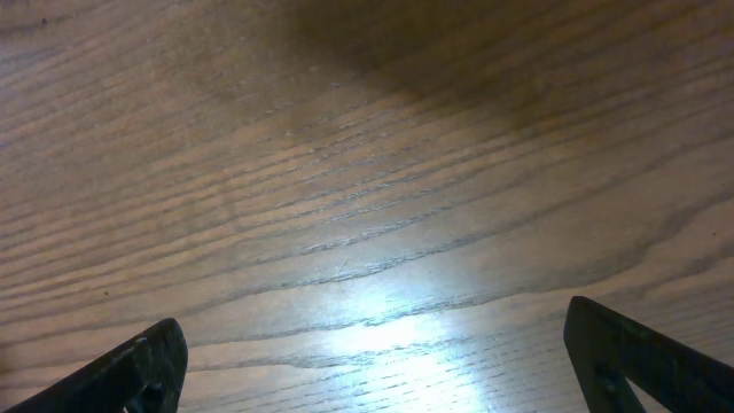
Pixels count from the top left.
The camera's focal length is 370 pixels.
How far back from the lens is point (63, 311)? 20 centimeters.
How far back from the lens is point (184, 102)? 17 centimeters.
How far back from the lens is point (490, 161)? 16 centimeters.
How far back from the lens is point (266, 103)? 17 centimeters.
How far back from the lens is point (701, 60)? 15 centimeters.
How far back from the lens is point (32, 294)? 20 centimeters.
